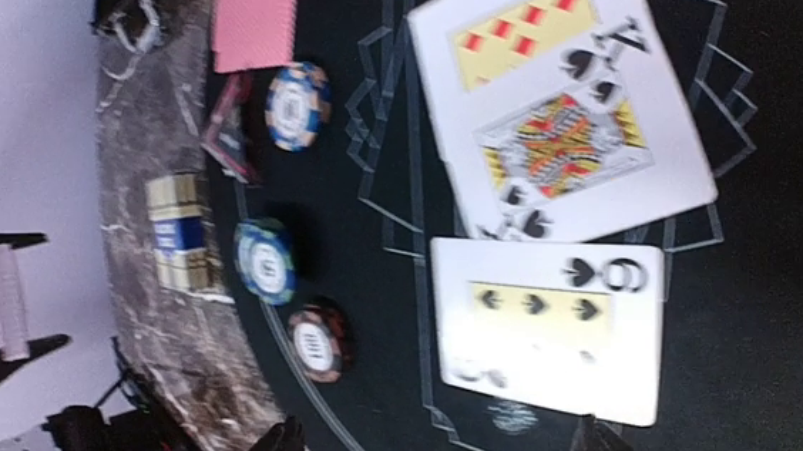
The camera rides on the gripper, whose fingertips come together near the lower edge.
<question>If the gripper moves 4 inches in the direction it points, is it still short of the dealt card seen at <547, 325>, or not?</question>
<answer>no</answer>
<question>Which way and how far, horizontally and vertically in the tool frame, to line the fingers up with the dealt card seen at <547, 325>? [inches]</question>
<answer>right: 1.5 inches, down: 0.9 inches</answer>
